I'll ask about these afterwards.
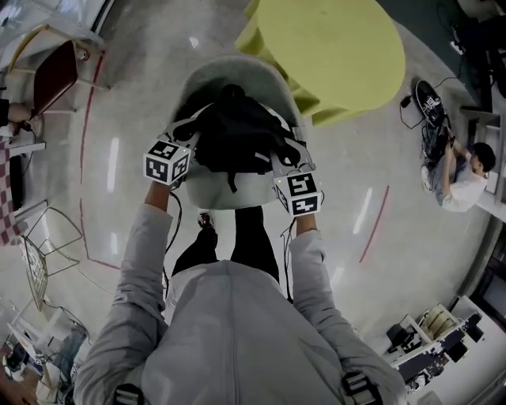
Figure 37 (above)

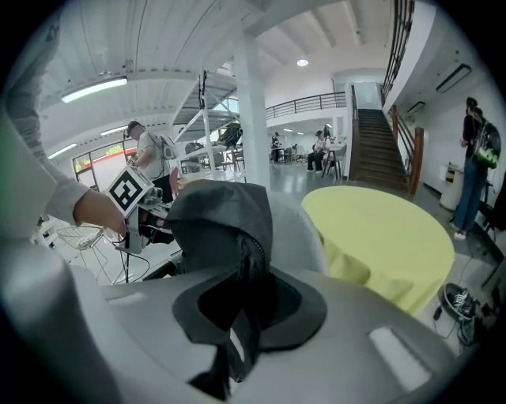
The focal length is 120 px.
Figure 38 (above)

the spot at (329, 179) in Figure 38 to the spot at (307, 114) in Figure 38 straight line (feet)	17
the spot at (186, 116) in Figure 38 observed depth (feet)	6
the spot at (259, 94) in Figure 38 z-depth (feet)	4
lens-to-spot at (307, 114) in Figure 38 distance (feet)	18
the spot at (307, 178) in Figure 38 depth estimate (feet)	8
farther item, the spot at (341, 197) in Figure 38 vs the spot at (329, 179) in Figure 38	spot at (329, 179) in Figure 38
